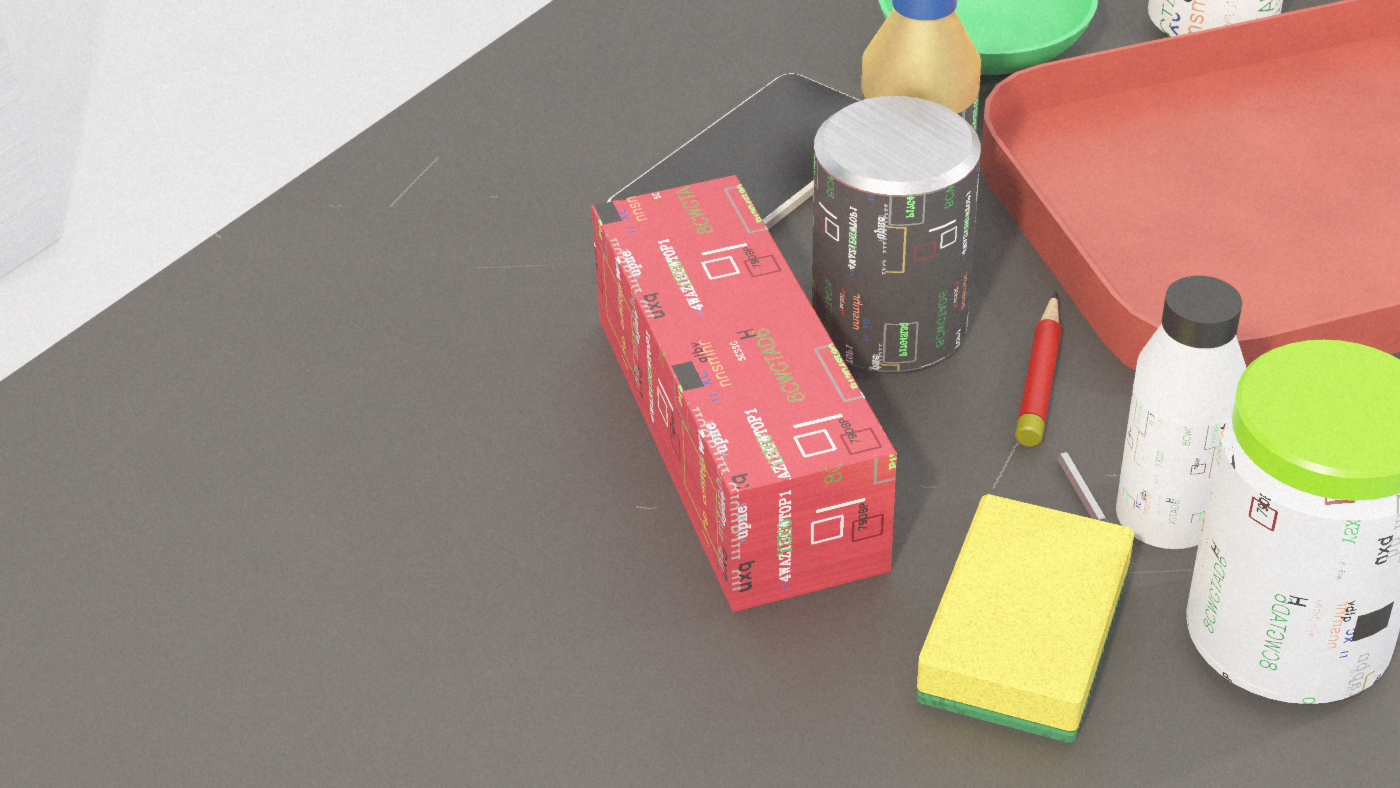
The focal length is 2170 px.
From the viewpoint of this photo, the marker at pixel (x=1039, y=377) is 99 centimetres away.
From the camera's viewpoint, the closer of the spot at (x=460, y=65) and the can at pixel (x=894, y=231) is the can at pixel (x=894, y=231).
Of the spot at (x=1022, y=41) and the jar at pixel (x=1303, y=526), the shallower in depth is the jar at pixel (x=1303, y=526).
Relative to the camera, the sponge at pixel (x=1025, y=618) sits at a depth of 86 centimetres.
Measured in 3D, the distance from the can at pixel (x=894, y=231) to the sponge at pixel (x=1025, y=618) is 19 centimetres.
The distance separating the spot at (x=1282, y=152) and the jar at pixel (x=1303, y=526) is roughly 39 centimetres.
